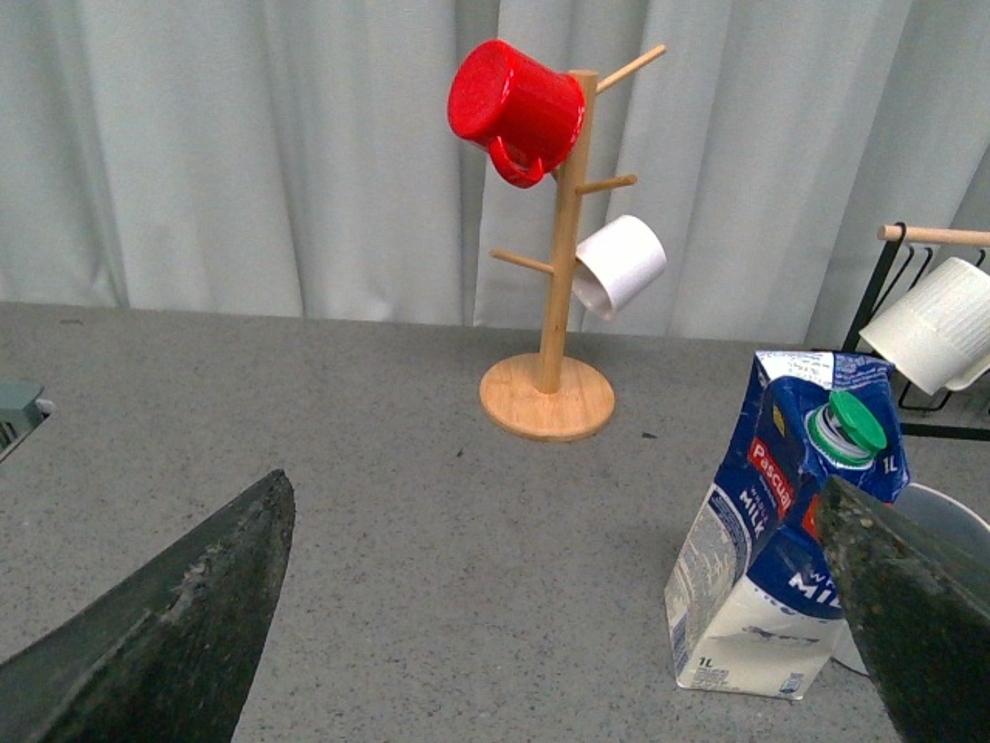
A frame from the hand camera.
The light brown wooden tree at (549, 310) appears at a camera distance of 533 millimeters.
The up/down offset of the red mug at (517, 107) from the tool axis, in the gripper's frame, is 22 millimeters up.
Only counting the approach direction, the red mug at (517, 107) is forward of the fingertip plane by 346 millimeters.
